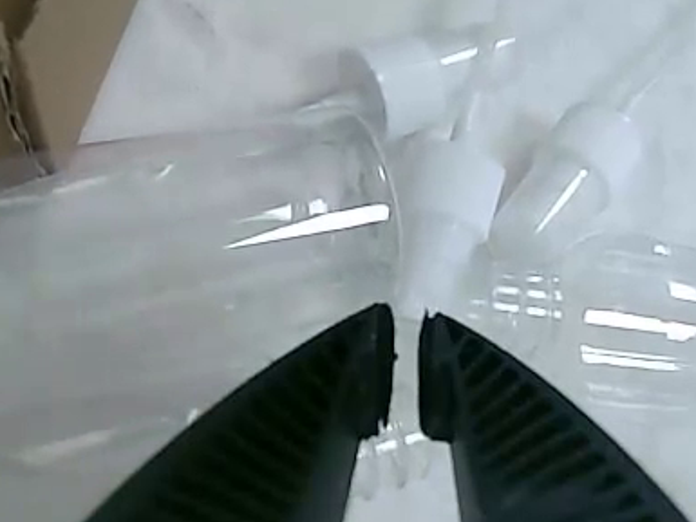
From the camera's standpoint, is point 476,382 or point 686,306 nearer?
point 476,382

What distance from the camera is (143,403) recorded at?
0.575 feet

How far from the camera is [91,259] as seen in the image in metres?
0.182

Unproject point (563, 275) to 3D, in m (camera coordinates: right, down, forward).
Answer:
(0.054, 0.004, 0.200)

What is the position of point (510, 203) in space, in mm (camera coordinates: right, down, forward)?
(40, -14, 196)

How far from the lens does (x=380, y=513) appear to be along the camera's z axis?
17.4 cm

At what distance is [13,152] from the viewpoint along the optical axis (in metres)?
0.171

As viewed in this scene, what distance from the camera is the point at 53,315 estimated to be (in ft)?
0.579

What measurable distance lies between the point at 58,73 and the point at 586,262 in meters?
0.127

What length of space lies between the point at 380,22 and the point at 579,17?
0.206 feet

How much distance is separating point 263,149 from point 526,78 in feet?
0.256

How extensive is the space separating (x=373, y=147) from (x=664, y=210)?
8.2cm

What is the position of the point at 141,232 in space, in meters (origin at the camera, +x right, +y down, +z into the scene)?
(-0.045, -0.006, 0.186)

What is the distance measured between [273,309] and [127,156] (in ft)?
0.157

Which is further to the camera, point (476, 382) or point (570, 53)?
point (570, 53)

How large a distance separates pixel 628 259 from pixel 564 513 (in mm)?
128

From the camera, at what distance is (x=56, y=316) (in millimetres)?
177

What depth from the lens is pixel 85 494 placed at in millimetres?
169

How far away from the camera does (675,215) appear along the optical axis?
21.4 centimetres

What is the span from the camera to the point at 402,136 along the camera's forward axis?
20.4 cm
